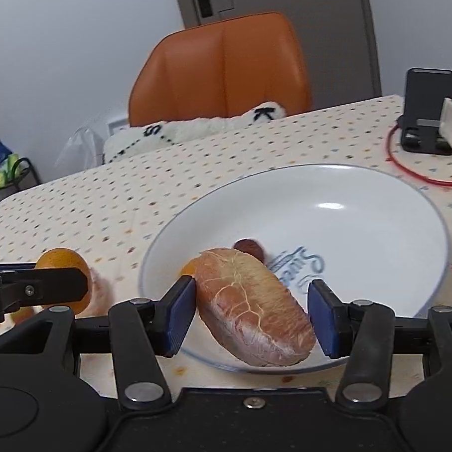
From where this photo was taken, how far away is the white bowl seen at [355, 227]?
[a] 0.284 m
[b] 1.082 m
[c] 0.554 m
[a] 0.284 m
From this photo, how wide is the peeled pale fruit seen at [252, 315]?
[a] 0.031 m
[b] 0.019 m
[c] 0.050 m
[a] 0.031 m
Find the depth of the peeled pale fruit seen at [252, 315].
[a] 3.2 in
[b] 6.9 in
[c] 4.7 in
[c] 4.7 in
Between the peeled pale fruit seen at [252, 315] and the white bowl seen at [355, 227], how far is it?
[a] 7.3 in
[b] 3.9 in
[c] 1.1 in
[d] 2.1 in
[a] 7.3 in
